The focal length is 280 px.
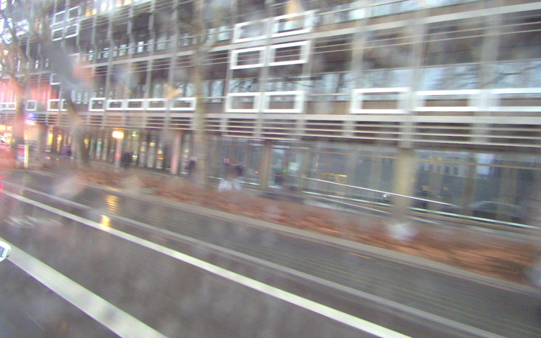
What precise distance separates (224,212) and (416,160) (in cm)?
912

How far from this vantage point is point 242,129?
1724 centimetres

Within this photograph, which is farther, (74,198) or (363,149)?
(363,149)

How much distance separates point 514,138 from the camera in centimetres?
1011

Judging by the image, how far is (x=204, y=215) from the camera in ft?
27.1

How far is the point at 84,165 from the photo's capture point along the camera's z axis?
1637cm

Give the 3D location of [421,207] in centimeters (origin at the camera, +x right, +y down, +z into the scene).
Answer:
(676, 134, 1252)

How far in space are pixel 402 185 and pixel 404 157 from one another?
1.28 metres

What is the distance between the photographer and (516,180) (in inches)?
821

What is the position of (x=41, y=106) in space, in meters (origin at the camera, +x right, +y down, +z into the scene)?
(-12.09, -3.53, 14.61)

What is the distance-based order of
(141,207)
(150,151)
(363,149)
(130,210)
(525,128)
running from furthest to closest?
1. (150,151)
2. (363,149)
3. (525,128)
4. (141,207)
5. (130,210)

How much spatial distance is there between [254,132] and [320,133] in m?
3.64

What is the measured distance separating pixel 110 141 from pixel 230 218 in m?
27.1

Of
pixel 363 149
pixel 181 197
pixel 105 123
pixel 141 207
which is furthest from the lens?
pixel 105 123

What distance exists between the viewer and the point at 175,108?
18.7 metres

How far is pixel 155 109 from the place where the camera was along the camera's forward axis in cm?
1972

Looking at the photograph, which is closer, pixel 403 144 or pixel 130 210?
pixel 130 210

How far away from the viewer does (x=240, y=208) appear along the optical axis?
9.16 m

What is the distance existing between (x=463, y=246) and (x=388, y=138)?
6584mm

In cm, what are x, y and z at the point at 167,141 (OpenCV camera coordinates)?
(-946, -310, 2533)

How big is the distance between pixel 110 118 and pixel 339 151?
18.3 meters

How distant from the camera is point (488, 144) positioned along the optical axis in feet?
34.2
